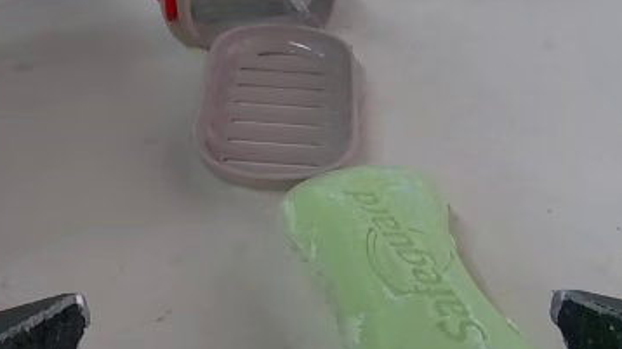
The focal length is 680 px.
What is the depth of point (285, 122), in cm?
24.5
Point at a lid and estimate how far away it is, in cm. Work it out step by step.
Pixel: (277, 118)
Opposite edges: (202, 104), (355, 104)
Apparent size = 355 - 202 = 153 px
Actual size ~ 5.7 cm
Depth = focal length * actual size / apparent size = 680 * 5.7 / 153 = 25.3 cm
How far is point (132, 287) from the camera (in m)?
0.187
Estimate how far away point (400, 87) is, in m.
0.271
